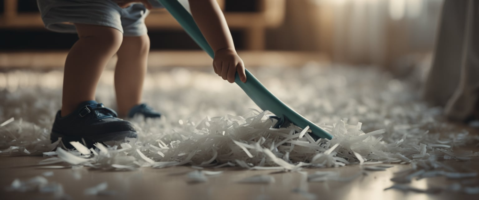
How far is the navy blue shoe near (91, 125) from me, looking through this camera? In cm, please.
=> Around 109.0 cm
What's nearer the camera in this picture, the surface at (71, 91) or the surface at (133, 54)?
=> The surface at (71, 91)
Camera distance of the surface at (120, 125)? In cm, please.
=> Around 108.8 cm
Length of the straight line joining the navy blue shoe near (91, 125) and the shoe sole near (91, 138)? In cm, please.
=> Around 2.1 cm
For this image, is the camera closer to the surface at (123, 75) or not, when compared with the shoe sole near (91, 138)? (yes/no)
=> No
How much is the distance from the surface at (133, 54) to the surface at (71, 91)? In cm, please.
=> Around 22.0 cm
